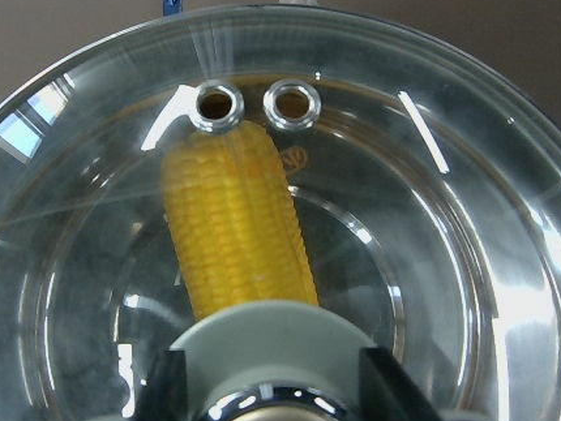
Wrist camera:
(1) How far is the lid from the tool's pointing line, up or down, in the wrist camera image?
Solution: up 2.2 centimetres
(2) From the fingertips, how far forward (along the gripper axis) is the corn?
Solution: 6.3 centimetres
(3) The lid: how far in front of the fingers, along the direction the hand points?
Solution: 7.4 centimetres
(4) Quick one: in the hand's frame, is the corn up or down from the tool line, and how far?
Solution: up 3.0 centimetres
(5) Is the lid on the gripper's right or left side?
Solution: right
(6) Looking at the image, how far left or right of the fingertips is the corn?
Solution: left 1.0 centimetres
